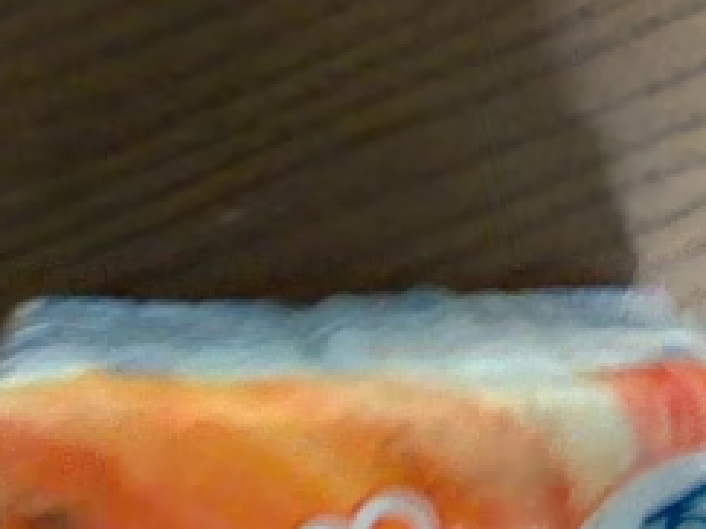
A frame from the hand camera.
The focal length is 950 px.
Would you say pixel (225, 274) sits under 2 in away from the camera?
Nope.

How far away from the viewer does pixel (451, 324) sit? Answer in a sentence.
The range from the camera to pixel (451, 324) is 4 in.

Find the depth of pixel (106, 271). Answer in a sentence.
The range from the camera to pixel (106, 271) is 4 in.

What distance is pixel (236, 265) from the camera at? Answer in a sentence.
Pixel (236, 265) appears at a camera distance of 4 in.

quick q: pixel (71, 108) under 2 in from the cam?
Nope.

From where this photo was taken, how far away is pixel (582, 379)? Answer in a sentence.
In camera coordinates, pixel (582, 379) has a depth of 3 in.

Estimate, in the real 3D scene, the distance from pixel (225, 274) to pixel (451, 324). Answer in a sentence.
The estimated distance from pixel (451, 324) to pixel (225, 274) is 1 in.

At what distance from the camera does pixel (233, 132) appear? Answer in a sentence.
The z-distance from the camera to pixel (233, 132) is 4 in.

